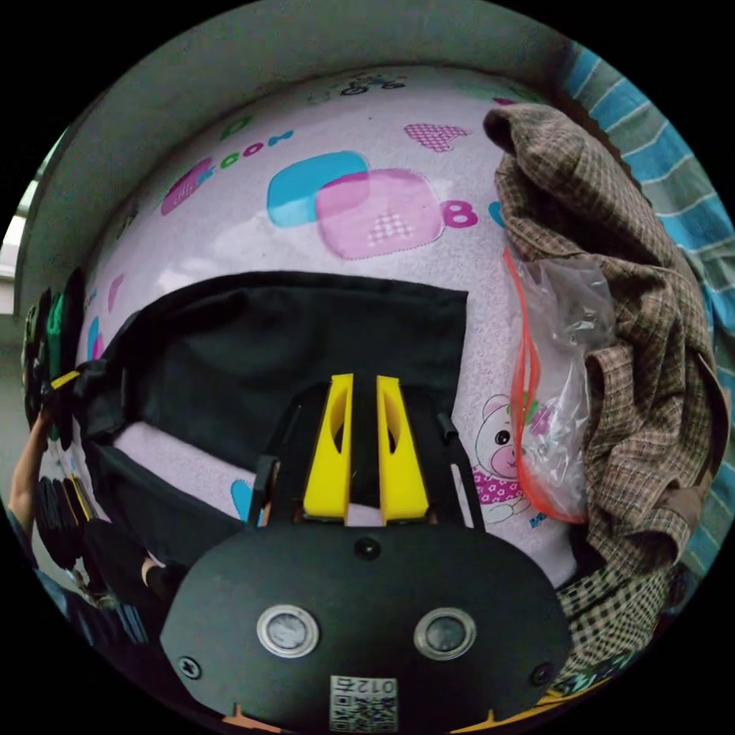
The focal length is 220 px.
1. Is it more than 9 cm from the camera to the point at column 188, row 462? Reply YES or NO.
YES
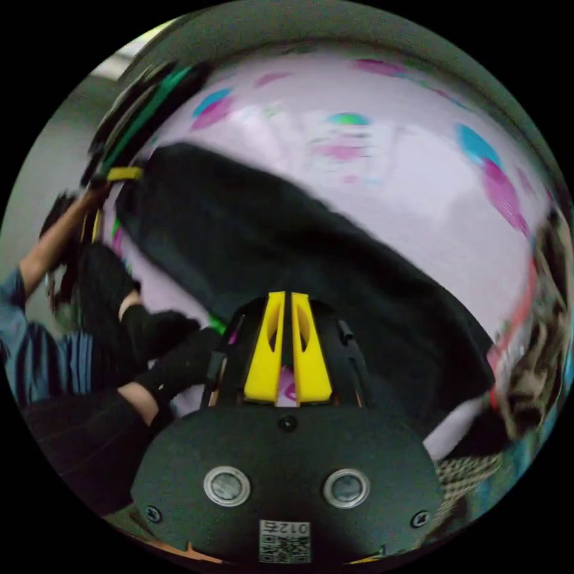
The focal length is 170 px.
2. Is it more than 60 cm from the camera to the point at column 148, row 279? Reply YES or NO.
NO
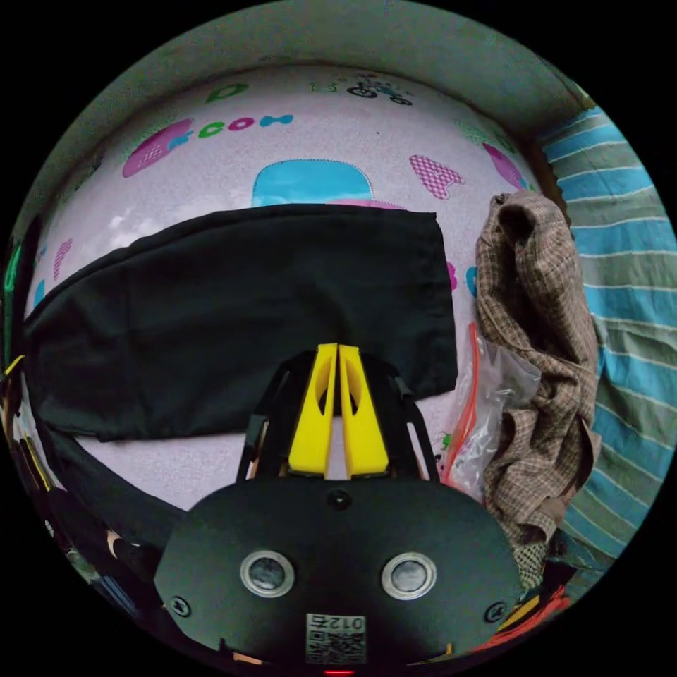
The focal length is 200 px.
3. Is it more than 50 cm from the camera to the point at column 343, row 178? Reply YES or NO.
NO
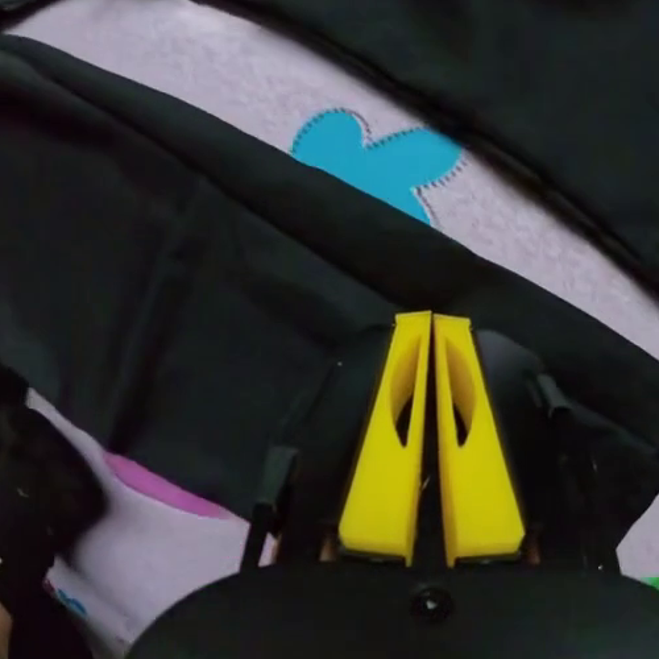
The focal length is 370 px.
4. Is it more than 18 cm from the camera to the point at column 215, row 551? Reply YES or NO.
YES
